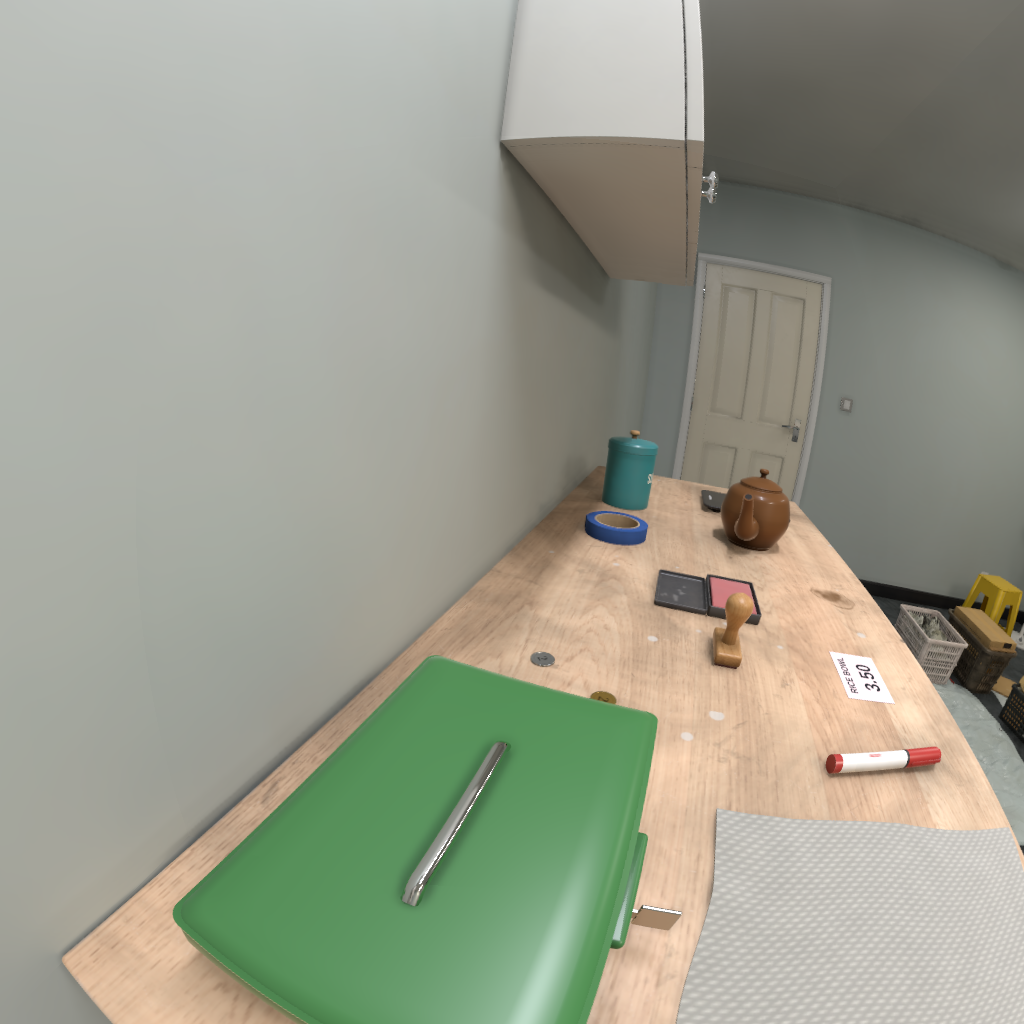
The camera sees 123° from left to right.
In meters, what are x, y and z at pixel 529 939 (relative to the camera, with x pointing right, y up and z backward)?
(0.007, -0.164, -0.132)

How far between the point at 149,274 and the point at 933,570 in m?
4.001

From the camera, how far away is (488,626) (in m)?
0.516

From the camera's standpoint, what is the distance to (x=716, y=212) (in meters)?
2.472

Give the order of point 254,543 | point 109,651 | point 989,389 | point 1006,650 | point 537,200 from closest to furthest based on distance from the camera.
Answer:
point 109,651 → point 254,543 → point 537,200 → point 1006,650 → point 989,389

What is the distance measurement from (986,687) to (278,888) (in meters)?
3.032

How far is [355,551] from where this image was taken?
1.172 ft

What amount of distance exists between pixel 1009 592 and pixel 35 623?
12.255 feet

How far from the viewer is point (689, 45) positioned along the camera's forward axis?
0.316 metres

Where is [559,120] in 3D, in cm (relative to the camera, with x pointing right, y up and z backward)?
(5.1, 42.1, -39.3)

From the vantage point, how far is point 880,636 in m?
0.519

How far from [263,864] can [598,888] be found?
143mm

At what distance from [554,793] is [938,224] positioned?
12.124 ft

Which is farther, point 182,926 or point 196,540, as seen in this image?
point 196,540

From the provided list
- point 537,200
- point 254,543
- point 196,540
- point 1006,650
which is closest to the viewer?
point 196,540

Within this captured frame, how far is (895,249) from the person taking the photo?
6.836 feet

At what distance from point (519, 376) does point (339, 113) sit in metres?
0.442

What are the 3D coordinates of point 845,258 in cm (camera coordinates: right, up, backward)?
(214.2, 162.8, -224.8)

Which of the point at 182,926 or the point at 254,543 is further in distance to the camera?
the point at 254,543

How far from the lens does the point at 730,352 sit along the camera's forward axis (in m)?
2.713

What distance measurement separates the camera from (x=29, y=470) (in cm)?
11.9

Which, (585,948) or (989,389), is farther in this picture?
(989,389)

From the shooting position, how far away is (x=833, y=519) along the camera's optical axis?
2.718m
